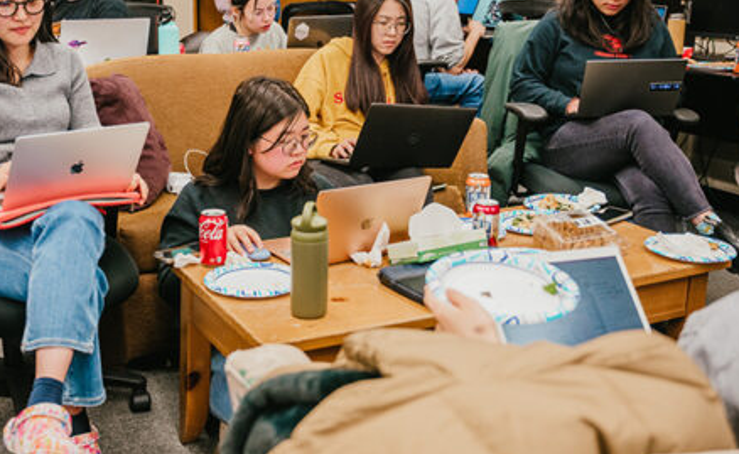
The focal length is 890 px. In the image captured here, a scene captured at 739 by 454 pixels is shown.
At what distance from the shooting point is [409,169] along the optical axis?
279 centimetres

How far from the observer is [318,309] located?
1677 millimetres

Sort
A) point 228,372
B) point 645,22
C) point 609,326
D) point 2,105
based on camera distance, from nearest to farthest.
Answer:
point 228,372 → point 609,326 → point 2,105 → point 645,22

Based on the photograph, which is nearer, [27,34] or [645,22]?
[27,34]

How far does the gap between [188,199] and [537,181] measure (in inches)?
51.8

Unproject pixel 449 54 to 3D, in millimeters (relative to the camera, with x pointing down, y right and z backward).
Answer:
(-817, 380, -4208)

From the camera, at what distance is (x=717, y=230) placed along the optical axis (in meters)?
2.66

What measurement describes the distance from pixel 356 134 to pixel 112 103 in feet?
2.64

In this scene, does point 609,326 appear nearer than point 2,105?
Yes

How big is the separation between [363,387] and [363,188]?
1.23 m

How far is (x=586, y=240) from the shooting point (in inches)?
84.0

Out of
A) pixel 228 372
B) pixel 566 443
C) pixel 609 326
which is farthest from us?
pixel 609 326

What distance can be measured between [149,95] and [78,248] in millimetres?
1006

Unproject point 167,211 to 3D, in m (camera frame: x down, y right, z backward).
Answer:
(-0.04, -0.53, -2.31)

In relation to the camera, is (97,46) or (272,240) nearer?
(272,240)

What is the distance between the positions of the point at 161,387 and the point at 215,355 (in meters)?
0.43

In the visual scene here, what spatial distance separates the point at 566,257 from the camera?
5.18 ft

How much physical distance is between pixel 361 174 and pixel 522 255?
1108mm

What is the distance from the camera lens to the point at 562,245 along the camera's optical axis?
211 centimetres

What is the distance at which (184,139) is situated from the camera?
282 cm

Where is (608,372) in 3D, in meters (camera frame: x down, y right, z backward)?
(0.11, 0.18, -0.69)

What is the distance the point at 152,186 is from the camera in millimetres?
2499

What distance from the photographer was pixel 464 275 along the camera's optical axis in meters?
1.58
